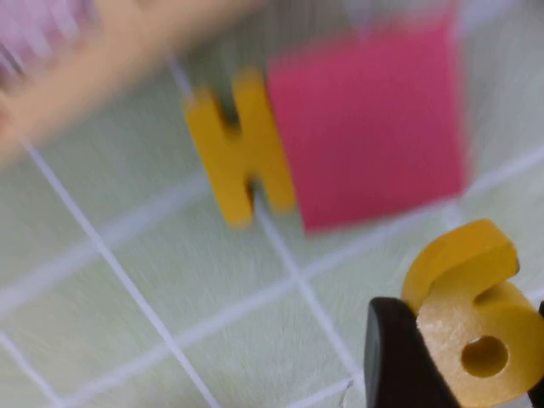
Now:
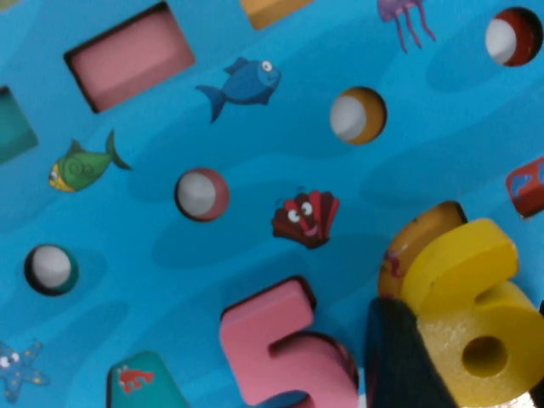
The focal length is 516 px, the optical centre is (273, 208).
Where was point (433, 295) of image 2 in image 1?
moved
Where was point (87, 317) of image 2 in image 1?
out of view
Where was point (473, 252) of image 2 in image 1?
moved
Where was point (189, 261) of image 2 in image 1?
out of view
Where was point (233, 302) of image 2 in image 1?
out of view
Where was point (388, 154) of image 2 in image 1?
out of view
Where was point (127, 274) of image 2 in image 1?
out of view
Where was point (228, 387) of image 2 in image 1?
out of view
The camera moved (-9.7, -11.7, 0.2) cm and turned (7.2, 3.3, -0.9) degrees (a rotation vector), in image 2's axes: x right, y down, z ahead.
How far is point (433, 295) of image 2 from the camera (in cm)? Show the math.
In image 1: it moved, so can't triangulate
Depth ≈ 10.4 cm
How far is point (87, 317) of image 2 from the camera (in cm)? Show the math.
In image 1: out of view, so can't triangulate
Depth ≈ 12.5 cm
